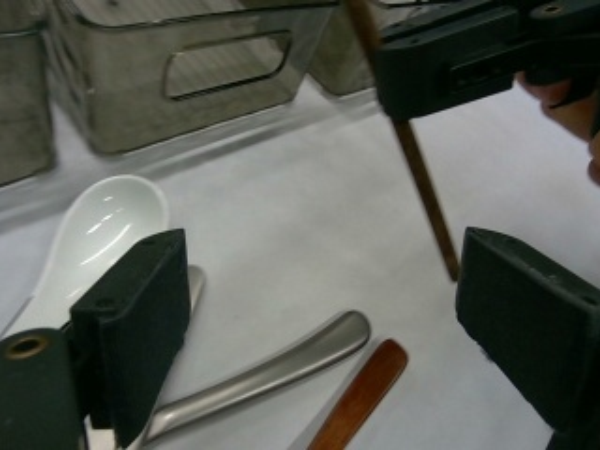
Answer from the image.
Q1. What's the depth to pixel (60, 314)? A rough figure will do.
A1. About 16 centimeters

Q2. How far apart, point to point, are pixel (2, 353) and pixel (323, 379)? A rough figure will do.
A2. About 15 centimeters

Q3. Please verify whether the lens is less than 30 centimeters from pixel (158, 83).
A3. Yes

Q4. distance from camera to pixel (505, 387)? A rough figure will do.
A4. About 22 centimeters

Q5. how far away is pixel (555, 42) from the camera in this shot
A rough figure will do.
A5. About 11 centimeters

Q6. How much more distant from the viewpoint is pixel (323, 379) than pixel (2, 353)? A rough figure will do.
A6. About 13 centimeters

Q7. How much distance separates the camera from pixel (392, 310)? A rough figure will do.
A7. About 22 centimeters

